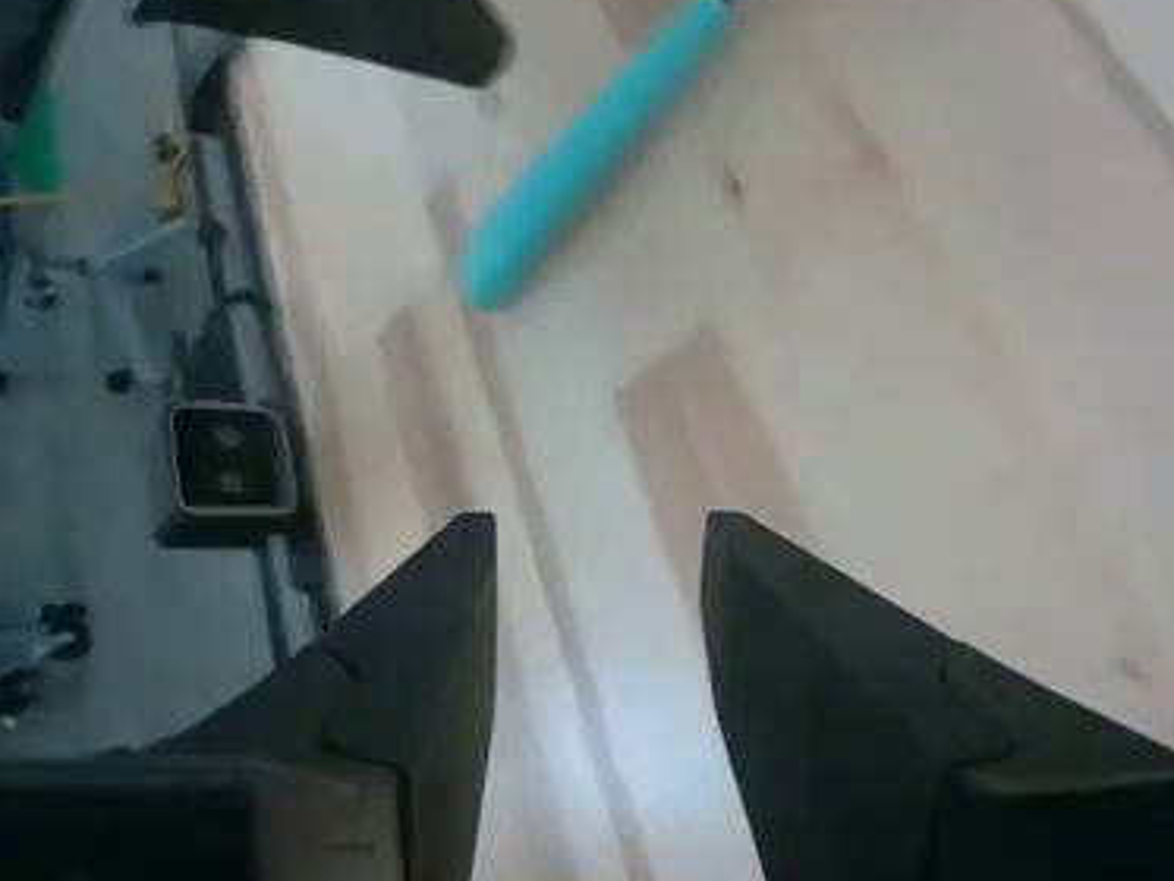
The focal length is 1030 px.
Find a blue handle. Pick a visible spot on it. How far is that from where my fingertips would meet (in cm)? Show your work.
Where the fingertips would meet: at (600, 549), depth ~ 10.9 cm
Blue handle: at (555, 190), depth ~ 26.7 cm
Ahead = object depth - fingertip depth = 26.7 - 10.9 = 15.8 cm
Right of the fingertips ~ 0.4 cm
Down from the fingertips ~ -6.7 cm
Straight-line distance = sqrt(ahead**2 + right**2 + down**2) = sqrt(15.8**2 + 0.4**2 + (-6.7)**2) = 17.2 cm
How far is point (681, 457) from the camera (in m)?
0.24
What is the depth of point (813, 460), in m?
0.21
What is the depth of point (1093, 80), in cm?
17.9
